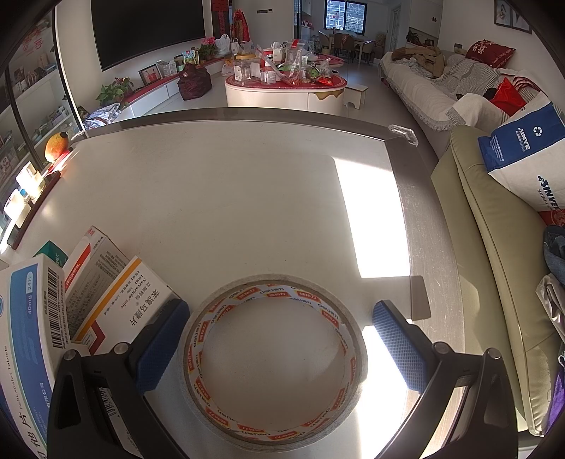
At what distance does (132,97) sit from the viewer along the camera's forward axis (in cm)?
90.3

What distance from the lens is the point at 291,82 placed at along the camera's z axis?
73.0 cm

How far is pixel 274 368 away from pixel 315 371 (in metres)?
0.020

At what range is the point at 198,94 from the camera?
109.7cm

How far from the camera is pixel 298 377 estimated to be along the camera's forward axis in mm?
89

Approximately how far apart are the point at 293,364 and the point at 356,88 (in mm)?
1354

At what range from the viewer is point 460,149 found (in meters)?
0.248

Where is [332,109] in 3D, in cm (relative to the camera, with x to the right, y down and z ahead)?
(20.7, -54.3, 78.6)

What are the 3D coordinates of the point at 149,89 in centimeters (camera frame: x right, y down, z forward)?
(-87.8, -97.9, 96.9)

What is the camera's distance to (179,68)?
41.96 inches

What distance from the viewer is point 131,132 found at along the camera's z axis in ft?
0.873

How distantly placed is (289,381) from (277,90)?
91.5 centimetres

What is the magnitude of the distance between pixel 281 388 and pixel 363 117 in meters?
1.230

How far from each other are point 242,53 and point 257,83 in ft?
0.720

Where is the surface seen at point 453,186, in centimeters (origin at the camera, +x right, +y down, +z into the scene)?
(27.0, -8.2, 26.0)

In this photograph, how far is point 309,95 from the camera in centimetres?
72.2

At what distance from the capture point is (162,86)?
103.6cm

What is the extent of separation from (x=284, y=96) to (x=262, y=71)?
7.43 inches
